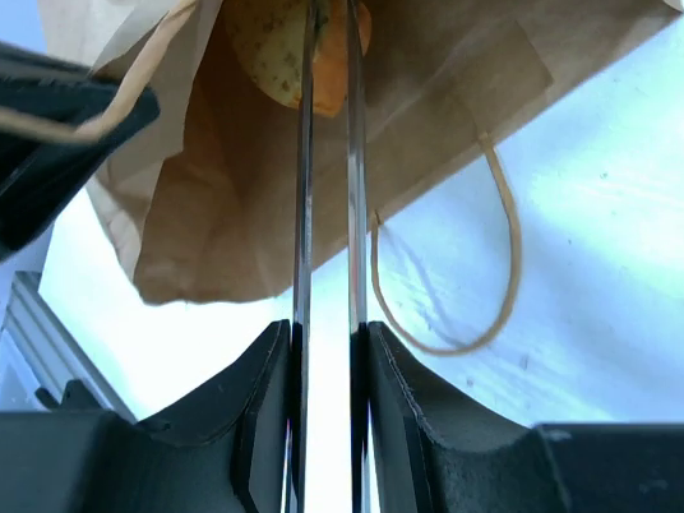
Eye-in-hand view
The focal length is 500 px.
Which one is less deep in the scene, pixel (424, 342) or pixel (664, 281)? Pixel (664, 281).
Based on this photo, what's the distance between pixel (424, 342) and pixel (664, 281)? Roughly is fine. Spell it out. Eleven centimetres.
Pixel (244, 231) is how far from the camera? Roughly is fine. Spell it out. Thirty-four centimetres.
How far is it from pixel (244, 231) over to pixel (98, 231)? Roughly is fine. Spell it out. Twenty-three centimetres.
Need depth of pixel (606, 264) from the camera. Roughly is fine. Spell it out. Twenty-one centimetres.
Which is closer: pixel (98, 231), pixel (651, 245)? Pixel (651, 245).
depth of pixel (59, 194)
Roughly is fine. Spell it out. Seventeen centimetres.
